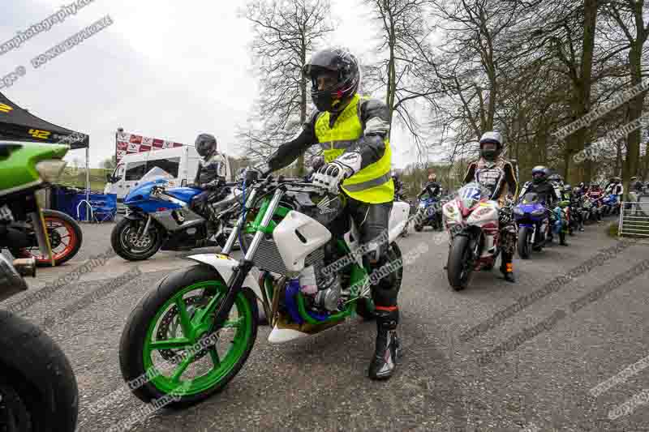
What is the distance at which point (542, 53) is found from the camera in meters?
10.5

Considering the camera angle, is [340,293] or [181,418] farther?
[340,293]

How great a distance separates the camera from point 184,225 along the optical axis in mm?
5430

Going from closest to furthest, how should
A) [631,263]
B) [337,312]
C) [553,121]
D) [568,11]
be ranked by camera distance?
[337,312] → [631,263] → [568,11] → [553,121]

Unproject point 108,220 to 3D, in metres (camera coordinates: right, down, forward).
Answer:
(-7.30, 0.16, 11.95)

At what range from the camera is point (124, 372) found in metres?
1.52

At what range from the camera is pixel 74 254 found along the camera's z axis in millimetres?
4852

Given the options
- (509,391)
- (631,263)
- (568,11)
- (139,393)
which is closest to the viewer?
(139,393)

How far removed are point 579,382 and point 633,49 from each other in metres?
13.3

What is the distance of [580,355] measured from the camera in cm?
244

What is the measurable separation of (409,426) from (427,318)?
1.57 meters

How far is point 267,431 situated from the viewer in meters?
1.58

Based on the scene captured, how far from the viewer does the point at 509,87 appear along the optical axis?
1095 centimetres

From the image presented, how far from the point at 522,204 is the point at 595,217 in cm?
1271

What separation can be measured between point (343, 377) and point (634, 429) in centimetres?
139

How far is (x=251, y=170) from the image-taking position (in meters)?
2.22

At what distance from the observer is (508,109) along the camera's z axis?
40.1 feet

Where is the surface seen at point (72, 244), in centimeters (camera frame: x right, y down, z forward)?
(-345, 39, 484)

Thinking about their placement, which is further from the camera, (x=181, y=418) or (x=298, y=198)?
(x=298, y=198)

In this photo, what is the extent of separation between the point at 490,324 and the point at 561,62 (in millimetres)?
12061

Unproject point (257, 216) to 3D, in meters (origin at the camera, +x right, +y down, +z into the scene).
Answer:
(-0.37, 0.00, 1.97)

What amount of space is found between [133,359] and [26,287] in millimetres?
589
